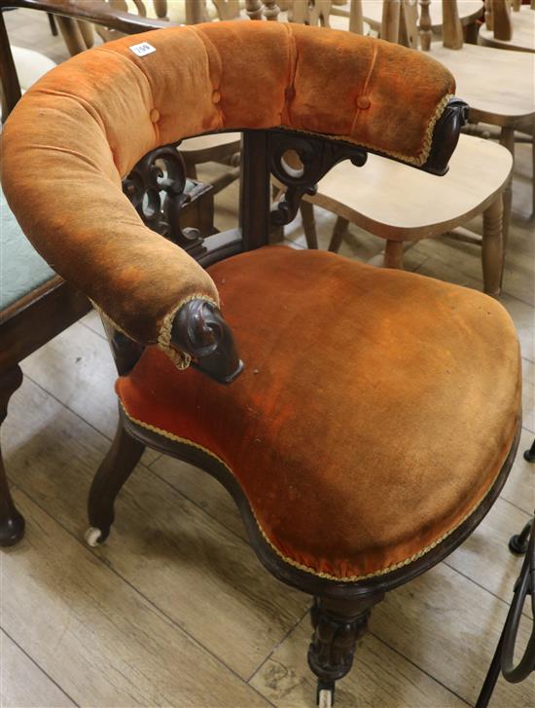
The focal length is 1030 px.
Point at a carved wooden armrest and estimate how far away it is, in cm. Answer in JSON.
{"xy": [206, 340], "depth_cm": 117.0}
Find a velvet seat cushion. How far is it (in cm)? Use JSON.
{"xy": [347, 404], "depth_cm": 140.6}
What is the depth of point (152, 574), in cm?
188.0
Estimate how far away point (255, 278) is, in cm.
161.4
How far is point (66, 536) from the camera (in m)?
1.941
